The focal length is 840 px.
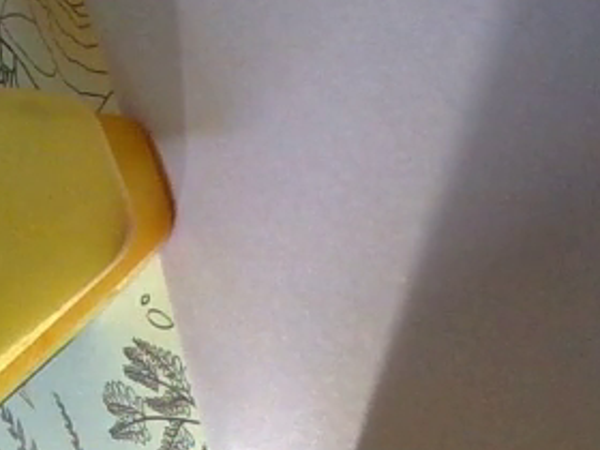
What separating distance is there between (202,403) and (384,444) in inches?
1.29

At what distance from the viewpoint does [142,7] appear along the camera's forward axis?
91mm

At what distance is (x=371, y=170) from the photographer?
0.071m

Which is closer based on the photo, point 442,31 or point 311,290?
point 442,31

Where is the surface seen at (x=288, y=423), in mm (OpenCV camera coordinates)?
(-1, 22, 91)

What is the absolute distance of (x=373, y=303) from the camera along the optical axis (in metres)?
0.075

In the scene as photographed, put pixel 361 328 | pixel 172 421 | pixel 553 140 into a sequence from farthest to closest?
pixel 172 421, pixel 361 328, pixel 553 140

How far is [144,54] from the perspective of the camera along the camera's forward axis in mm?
93

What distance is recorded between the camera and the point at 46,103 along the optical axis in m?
0.072

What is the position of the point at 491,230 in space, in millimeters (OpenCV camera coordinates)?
(14, 0, 63)

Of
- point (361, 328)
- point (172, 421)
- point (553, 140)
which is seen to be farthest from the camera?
point (172, 421)

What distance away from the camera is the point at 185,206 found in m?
0.095

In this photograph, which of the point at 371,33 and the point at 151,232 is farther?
the point at 151,232

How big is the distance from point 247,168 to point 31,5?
0.046 meters

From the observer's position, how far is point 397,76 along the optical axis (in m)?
0.066

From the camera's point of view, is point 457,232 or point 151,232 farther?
point 151,232

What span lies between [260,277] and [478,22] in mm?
38

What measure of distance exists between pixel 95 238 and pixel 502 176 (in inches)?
1.36

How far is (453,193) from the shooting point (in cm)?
6.5

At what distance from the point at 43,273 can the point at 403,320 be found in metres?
0.030

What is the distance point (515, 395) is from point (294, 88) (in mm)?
33

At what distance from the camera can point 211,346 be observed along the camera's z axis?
0.099m

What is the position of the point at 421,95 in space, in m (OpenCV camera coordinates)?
(0.009, -0.010, 0.064)
